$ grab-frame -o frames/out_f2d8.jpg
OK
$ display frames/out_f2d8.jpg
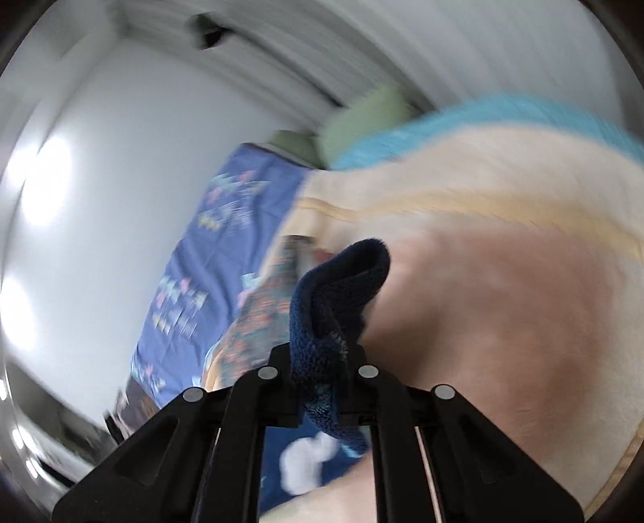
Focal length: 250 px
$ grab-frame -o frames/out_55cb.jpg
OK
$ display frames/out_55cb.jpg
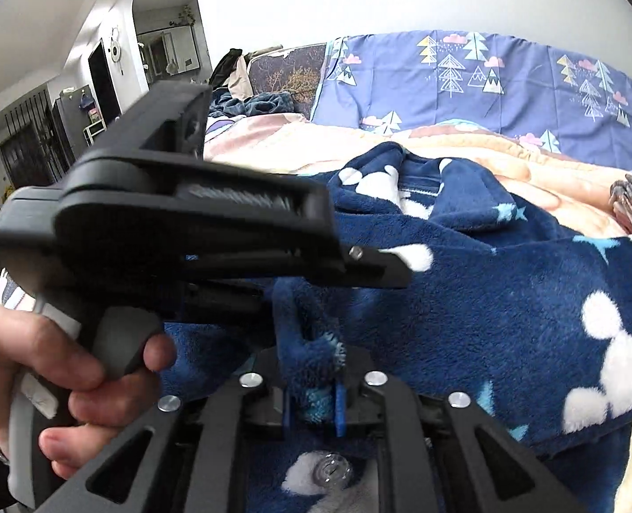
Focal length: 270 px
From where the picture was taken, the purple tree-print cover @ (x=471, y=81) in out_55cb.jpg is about seventy-one centimetres away.
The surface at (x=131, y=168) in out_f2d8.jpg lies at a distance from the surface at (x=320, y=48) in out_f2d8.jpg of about one hundred sixteen centimetres.
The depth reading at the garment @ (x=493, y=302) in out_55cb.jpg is thirteen centimetres.
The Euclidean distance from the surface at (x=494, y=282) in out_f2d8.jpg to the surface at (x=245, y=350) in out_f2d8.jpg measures twenty-nine centimetres.
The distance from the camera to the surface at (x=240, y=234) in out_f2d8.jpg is one hundred eight centimetres.
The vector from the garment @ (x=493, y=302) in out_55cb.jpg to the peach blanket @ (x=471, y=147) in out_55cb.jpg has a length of fifty centimetres.
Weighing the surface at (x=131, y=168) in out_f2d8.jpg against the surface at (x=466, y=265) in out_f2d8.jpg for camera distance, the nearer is the surface at (x=466, y=265) in out_f2d8.jpg.
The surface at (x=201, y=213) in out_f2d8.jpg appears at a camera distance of one hundred eleven centimetres.
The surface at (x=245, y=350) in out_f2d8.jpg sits thirty centimetres from the camera.
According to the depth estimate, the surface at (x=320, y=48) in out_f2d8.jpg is sixty-seven centimetres from the camera.
